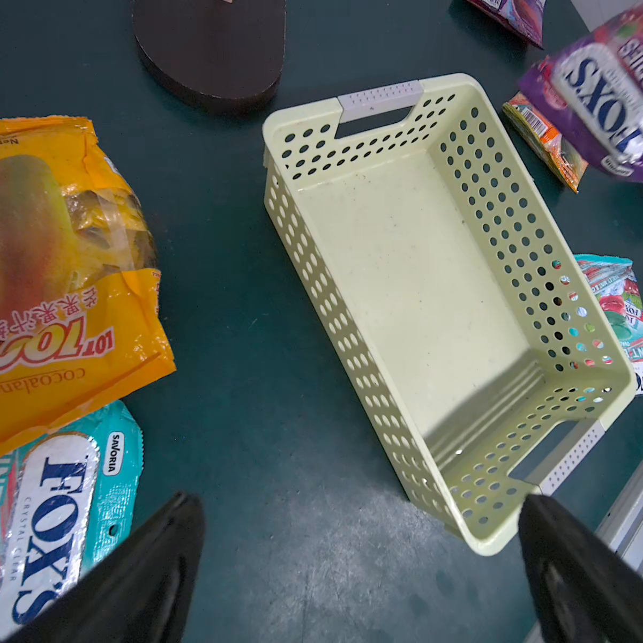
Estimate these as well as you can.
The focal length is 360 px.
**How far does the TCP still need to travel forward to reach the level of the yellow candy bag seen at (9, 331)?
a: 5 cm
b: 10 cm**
b

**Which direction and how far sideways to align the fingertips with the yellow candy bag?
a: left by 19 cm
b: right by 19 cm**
a

